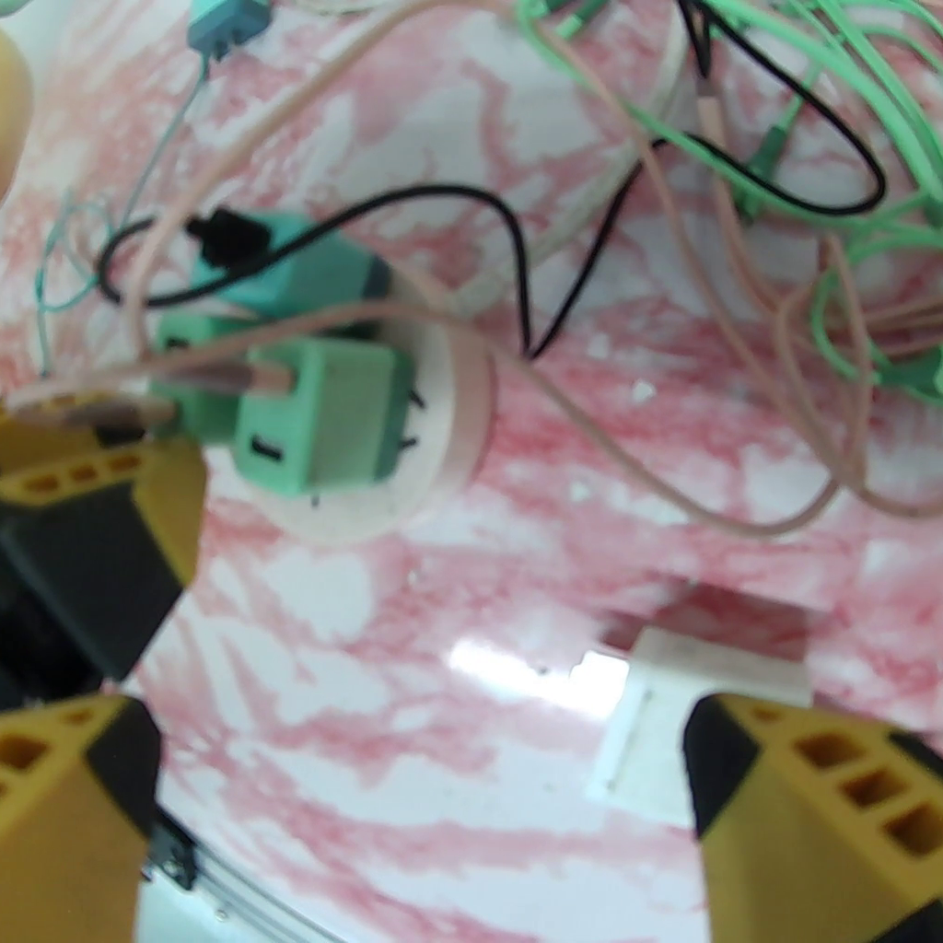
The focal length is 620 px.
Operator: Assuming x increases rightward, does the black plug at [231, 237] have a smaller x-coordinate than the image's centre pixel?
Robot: yes
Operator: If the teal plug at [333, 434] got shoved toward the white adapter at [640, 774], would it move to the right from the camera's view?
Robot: yes
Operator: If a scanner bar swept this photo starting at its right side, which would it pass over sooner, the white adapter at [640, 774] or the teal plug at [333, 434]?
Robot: the white adapter
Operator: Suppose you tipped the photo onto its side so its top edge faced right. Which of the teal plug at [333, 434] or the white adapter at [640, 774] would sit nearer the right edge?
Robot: the teal plug
